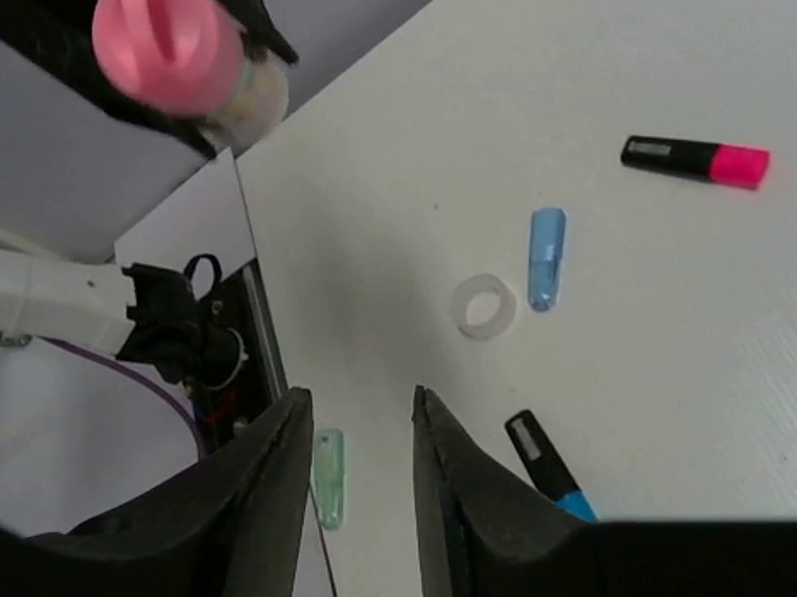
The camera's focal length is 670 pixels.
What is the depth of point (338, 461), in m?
0.58
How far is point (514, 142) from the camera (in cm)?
60.2
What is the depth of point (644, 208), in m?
0.51
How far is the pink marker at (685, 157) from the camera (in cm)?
48.1
